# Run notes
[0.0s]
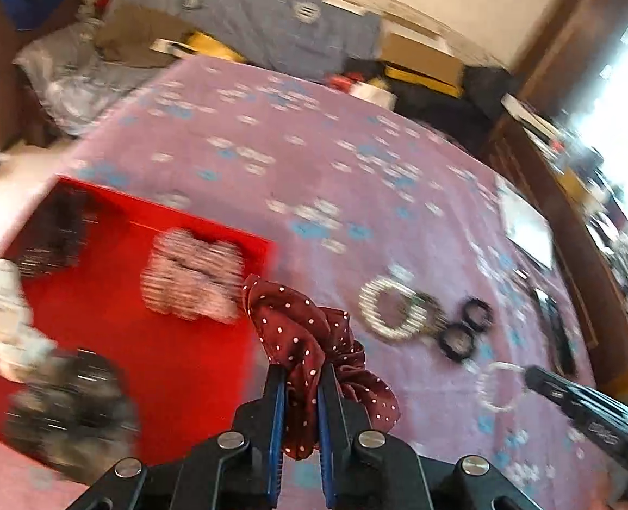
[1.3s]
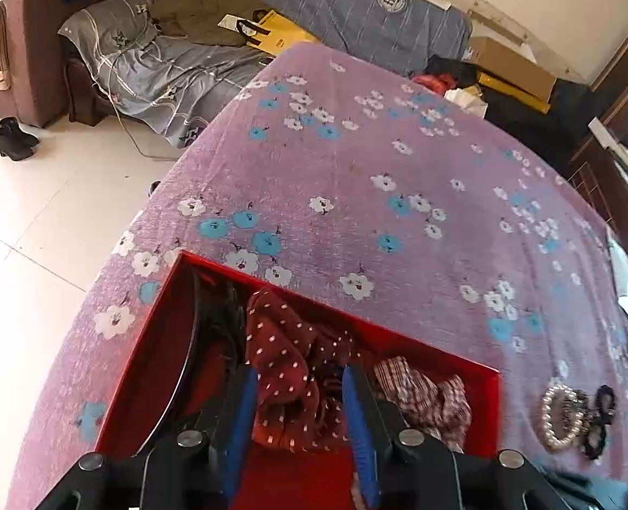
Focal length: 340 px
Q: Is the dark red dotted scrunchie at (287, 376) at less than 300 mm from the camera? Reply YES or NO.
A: YES
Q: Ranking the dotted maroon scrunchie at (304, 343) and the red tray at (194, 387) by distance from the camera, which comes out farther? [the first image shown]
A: red tray
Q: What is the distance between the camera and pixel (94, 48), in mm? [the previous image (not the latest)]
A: 1130
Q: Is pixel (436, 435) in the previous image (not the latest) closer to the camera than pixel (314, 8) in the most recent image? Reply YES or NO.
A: YES
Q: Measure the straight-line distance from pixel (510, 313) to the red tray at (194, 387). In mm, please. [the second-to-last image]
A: 433
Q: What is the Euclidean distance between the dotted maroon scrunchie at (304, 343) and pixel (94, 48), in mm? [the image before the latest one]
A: 1795
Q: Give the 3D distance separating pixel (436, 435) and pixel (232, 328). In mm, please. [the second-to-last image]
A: 219
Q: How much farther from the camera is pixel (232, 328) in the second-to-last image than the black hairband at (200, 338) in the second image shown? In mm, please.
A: 111
